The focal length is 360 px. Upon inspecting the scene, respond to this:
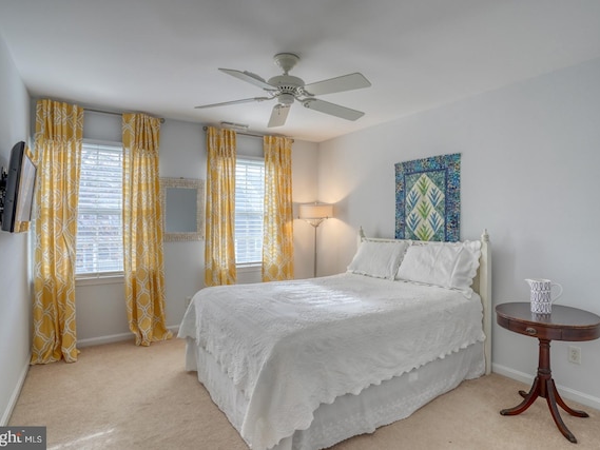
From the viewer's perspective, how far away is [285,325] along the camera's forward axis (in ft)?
7.05

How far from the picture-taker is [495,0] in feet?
6.20

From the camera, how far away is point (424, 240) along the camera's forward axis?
3.81 metres

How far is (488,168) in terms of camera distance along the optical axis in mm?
3255

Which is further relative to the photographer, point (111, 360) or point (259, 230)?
point (259, 230)

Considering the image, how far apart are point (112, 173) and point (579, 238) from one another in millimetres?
4498

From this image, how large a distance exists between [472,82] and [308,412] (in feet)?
9.48

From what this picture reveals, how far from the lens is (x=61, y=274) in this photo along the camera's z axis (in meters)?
3.66

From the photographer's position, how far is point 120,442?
2.23 m

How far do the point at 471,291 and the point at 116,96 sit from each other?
12.4 ft

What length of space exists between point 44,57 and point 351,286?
10.2 ft

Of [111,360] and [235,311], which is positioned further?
[111,360]

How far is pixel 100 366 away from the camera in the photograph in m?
3.39

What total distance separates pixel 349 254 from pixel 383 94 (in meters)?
2.25

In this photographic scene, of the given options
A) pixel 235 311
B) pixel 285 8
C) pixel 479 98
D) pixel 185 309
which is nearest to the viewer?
pixel 285 8

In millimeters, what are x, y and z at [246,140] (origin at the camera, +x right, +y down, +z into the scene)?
(-726, -1143, 4842)

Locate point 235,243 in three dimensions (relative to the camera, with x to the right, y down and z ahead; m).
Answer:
(-0.86, 0.25, 4.78)

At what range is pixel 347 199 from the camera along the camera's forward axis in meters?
4.91

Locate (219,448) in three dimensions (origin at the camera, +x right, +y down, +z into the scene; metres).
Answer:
(-0.48, 1.34, 2.15)

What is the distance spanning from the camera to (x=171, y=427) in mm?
2378

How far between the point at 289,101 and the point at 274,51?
13.8 inches

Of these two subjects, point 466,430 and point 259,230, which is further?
point 259,230

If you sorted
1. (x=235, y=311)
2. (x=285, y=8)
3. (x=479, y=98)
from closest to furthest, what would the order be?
(x=285, y=8) → (x=235, y=311) → (x=479, y=98)
